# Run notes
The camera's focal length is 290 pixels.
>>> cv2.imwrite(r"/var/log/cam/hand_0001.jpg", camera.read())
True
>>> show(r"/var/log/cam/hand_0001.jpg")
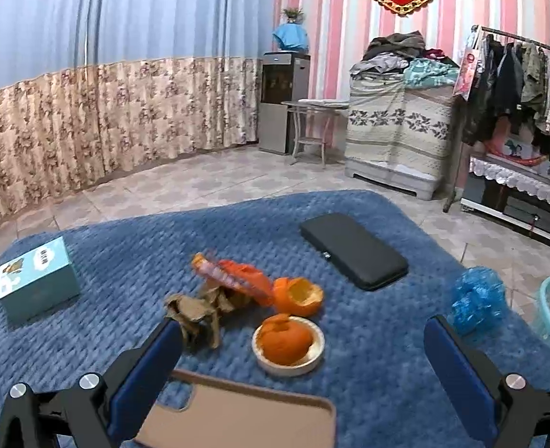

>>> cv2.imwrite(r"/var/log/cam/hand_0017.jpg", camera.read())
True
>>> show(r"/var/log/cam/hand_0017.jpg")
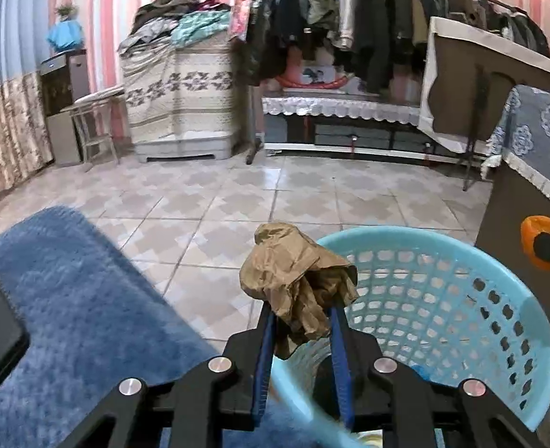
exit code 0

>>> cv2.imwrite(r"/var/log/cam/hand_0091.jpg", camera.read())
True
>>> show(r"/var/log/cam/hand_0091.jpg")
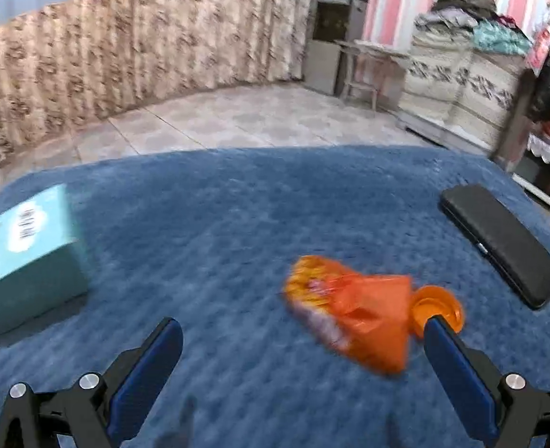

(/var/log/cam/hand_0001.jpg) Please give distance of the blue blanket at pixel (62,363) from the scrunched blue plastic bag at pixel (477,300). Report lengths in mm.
Just about 422 millimetres.
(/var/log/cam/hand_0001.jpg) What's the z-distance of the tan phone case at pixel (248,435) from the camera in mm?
I'd say 175 millimetres.
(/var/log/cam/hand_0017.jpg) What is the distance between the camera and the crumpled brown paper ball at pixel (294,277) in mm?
Somewhere near 109 millimetres.
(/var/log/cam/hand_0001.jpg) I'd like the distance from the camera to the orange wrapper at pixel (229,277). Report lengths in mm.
Around 278 millimetres.
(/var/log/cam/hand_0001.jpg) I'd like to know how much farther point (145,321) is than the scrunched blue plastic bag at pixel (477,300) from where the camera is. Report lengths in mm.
Estimated 37 millimetres.
